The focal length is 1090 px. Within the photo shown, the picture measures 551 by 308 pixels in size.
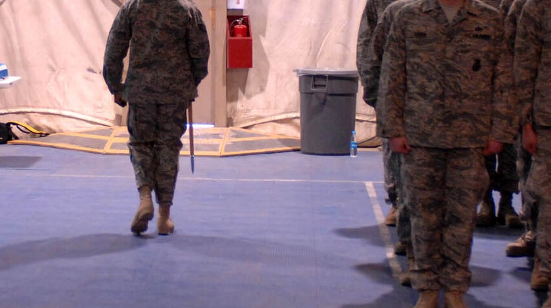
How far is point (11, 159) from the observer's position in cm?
1042

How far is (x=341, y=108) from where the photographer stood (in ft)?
36.8

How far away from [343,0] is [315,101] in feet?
5.35

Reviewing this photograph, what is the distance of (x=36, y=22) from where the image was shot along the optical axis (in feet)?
39.7

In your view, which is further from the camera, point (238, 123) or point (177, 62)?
point (238, 123)

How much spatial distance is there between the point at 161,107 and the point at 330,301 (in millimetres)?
1900

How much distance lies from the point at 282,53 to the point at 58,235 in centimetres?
603

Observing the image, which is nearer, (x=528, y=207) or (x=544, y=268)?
(x=544, y=268)

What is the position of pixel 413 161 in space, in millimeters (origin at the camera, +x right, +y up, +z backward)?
(612, -30, -4997)

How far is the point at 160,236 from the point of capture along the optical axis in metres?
6.87

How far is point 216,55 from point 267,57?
579 mm

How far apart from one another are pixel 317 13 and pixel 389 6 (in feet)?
21.5

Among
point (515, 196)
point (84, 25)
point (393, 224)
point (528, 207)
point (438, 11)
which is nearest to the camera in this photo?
point (438, 11)

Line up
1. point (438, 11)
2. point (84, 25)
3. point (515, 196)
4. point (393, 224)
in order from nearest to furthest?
point (438, 11)
point (393, 224)
point (515, 196)
point (84, 25)

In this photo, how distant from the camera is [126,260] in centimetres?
614

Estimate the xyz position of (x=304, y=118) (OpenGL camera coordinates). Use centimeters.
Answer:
(29, 37, -1134)

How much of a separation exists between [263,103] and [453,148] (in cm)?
761

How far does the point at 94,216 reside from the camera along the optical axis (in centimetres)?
744

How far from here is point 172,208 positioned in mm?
7818

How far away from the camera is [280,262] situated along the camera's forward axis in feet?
20.6

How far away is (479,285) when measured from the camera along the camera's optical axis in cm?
585

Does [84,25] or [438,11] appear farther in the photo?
[84,25]

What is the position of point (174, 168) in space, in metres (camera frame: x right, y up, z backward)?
(-0.63, -0.09, -6.82)
